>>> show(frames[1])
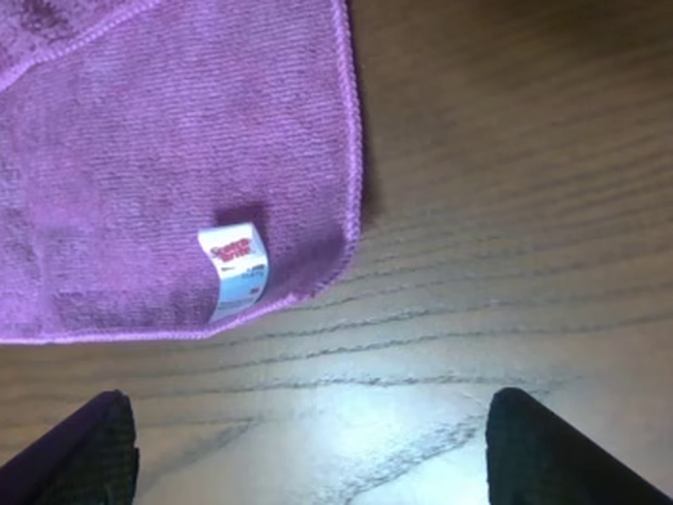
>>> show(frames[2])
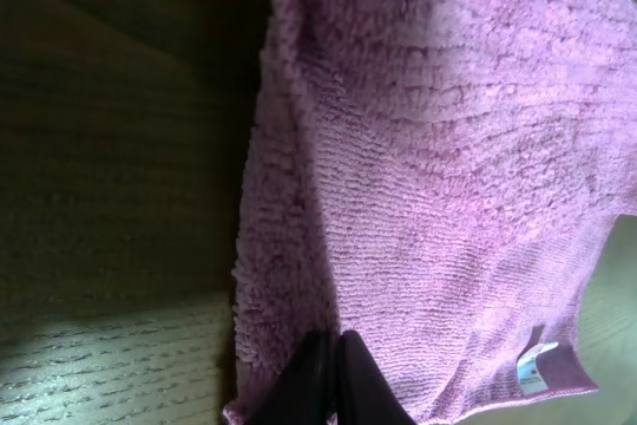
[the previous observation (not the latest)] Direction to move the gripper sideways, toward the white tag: left.
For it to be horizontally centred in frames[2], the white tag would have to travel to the left.
